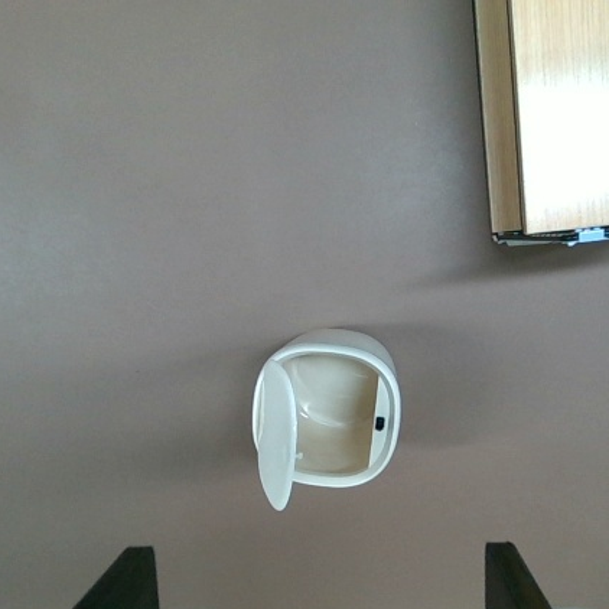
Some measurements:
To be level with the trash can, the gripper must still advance 437 millimeters.
